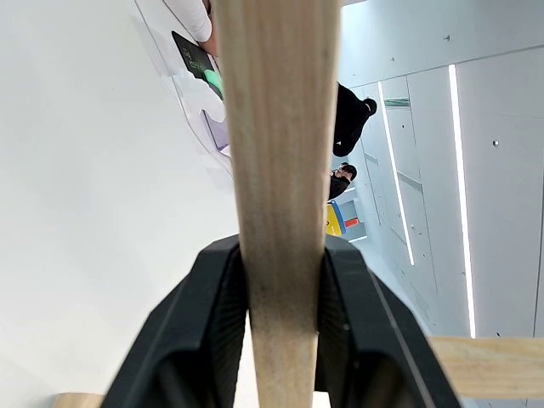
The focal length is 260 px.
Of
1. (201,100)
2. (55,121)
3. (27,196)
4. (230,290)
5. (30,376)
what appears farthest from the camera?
(201,100)

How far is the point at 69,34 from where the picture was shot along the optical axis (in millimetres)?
217

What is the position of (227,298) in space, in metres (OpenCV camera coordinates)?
(-0.013, 0.020, 0.066)

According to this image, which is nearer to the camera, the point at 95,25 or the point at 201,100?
the point at 95,25

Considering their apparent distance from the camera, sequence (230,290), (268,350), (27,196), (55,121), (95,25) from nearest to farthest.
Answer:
(230,290) → (268,350) → (27,196) → (55,121) → (95,25)

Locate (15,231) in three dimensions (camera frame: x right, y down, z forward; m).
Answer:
(-0.138, 0.005, 0.134)

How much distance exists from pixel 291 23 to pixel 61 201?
18.4cm

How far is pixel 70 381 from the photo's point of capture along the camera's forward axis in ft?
0.447

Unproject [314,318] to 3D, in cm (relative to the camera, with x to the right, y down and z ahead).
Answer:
(1.2, 3.0, 8.1)

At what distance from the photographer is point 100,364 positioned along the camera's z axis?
15.5 cm

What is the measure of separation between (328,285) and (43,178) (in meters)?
0.186

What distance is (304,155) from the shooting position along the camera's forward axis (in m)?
0.060

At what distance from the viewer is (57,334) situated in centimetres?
13.8

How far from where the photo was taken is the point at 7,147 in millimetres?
142

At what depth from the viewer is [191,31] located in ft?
1.971

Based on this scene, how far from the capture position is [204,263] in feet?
0.233

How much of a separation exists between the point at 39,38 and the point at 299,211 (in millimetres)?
254

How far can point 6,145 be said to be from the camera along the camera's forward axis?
0.464 ft

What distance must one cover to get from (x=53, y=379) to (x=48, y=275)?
0.177 ft

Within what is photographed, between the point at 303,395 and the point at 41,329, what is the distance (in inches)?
5.37

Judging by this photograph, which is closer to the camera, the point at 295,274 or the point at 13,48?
the point at 295,274

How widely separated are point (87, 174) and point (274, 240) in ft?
0.627
